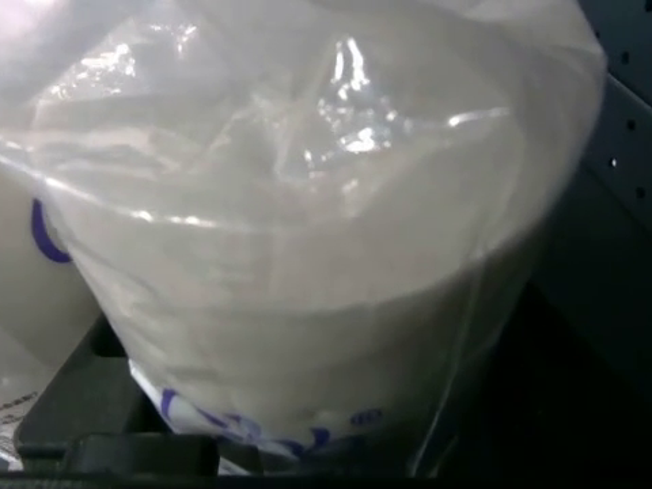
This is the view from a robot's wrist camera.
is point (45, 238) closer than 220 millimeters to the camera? Yes.
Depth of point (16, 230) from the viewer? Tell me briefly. Maybe 83 millimeters.
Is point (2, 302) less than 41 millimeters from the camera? No.
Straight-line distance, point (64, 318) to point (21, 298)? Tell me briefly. Straight line: 13 millimeters.
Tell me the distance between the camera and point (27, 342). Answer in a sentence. It's 97 millimeters away.
